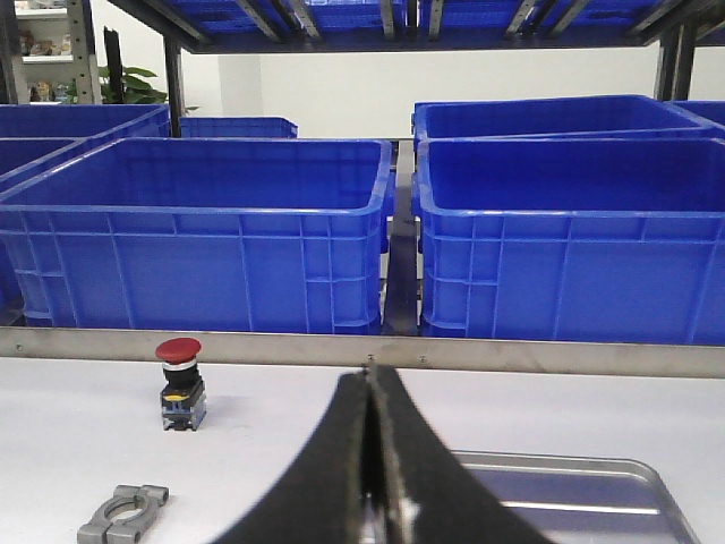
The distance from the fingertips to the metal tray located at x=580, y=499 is 361 mm.
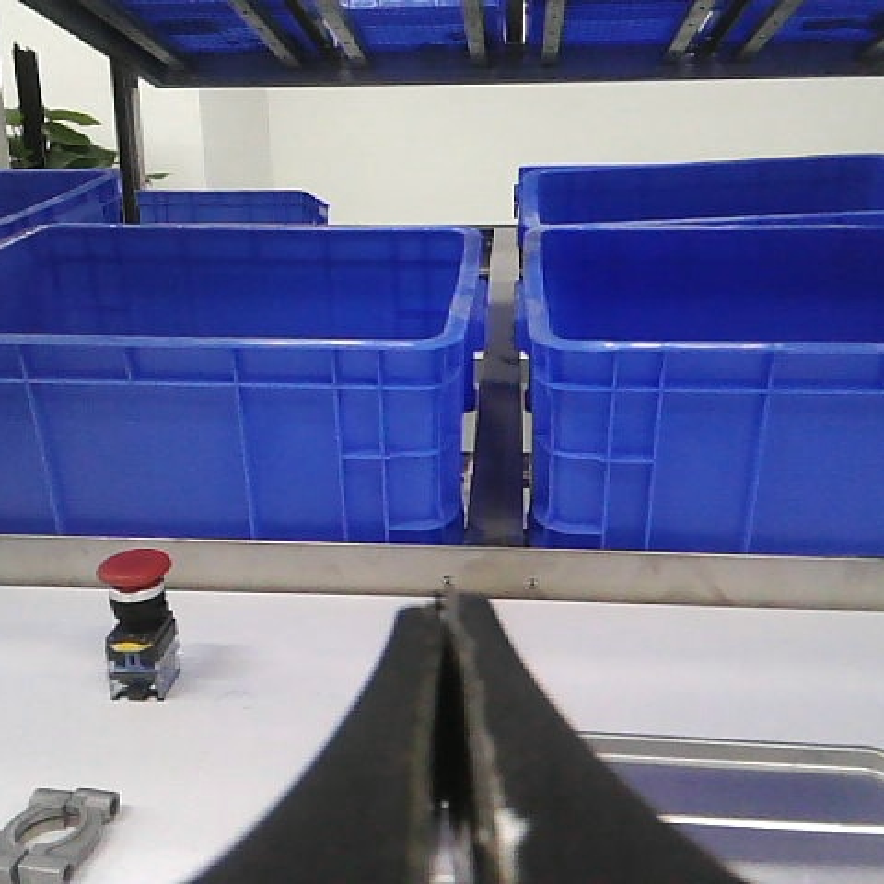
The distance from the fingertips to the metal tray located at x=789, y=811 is 361 mm.
